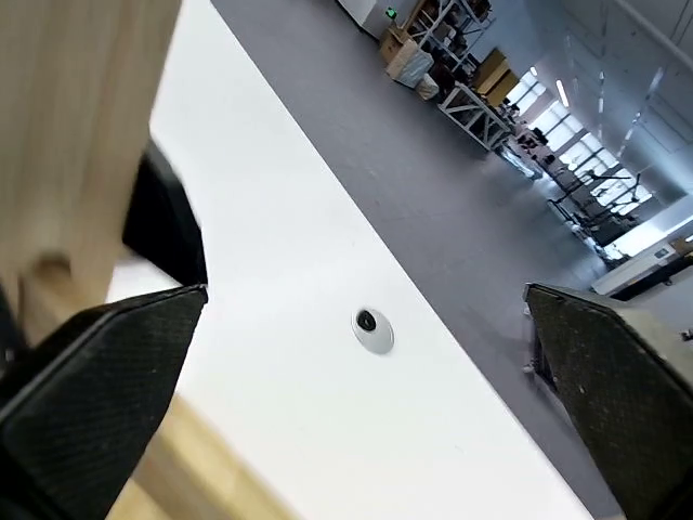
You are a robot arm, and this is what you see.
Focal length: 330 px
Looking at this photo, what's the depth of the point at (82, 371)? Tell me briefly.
It's roughly 53 millimeters from the lens.

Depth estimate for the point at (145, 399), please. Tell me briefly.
Approximately 68 millimeters.

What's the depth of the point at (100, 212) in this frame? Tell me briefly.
It's 103 millimeters away.

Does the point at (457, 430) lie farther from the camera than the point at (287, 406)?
yes

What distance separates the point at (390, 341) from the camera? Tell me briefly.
Maybe 363 millimeters.

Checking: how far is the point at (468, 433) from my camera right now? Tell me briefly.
The point at (468, 433) sits about 348 millimeters away.

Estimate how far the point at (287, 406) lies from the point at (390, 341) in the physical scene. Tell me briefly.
My estimate is 147 millimeters.

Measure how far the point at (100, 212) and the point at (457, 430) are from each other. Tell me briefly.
The distance is about 352 millimeters.

